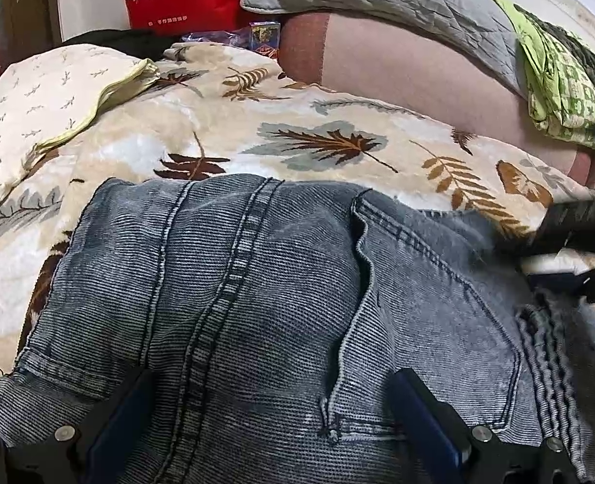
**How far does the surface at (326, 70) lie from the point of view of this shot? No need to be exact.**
approx. 52 cm

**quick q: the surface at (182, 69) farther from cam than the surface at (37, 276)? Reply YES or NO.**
YES

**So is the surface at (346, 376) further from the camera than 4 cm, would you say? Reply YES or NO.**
YES

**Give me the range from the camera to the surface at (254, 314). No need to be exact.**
approx. 10 cm

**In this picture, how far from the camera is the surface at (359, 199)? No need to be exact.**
approx. 16 cm

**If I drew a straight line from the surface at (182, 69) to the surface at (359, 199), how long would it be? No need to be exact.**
approx. 50 cm

